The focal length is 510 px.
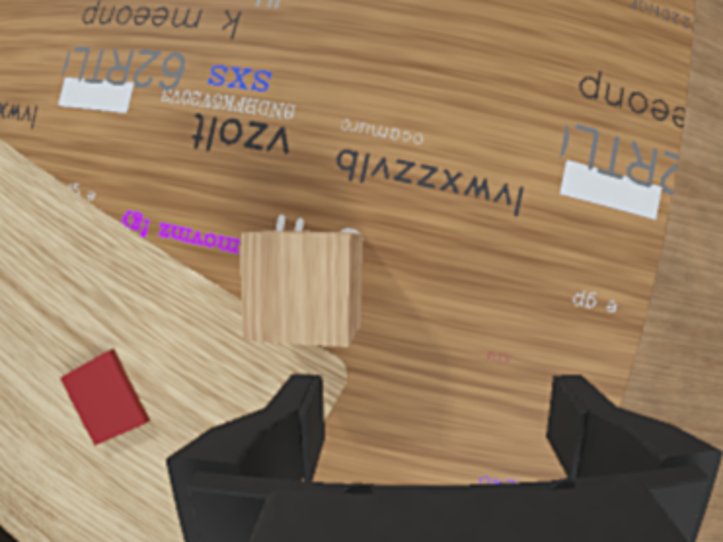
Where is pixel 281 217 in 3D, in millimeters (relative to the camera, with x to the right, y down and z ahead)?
(-43, -29, 272)

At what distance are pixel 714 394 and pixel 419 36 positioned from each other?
3.710 ft

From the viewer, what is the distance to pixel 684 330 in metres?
0.952

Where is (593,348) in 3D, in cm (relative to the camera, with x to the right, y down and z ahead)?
(12.8, 4.3, 25.9)

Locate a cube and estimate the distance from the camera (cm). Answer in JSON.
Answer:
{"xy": [301, 287], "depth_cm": 22.3}

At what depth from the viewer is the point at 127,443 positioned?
0.298 metres

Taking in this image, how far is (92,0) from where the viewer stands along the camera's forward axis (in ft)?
0.902

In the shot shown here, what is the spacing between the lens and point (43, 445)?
30.9 centimetres

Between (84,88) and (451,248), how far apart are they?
0.821ft

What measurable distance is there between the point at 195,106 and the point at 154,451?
0.700 ft

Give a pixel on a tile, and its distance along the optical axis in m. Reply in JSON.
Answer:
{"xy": [104, 398], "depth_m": 0.289}

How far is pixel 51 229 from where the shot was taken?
290 millimetres

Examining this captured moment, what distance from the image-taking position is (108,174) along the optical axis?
0.283m

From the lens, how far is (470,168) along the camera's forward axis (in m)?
0.258

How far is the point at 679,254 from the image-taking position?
939mm
